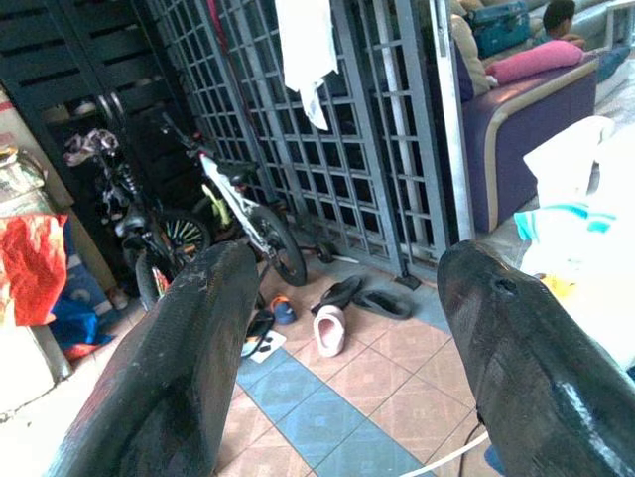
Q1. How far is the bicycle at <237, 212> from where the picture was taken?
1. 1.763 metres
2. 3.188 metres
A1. 1

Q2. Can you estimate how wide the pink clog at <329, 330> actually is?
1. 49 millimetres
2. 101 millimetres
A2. 2

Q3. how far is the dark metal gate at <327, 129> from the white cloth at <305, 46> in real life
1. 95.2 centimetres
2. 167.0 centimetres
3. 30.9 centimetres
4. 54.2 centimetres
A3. 3

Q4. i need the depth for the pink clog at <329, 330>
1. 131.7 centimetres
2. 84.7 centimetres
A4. 1

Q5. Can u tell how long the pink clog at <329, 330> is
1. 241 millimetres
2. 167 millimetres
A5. 2

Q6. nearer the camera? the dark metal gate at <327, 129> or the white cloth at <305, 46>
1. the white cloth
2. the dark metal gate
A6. 1

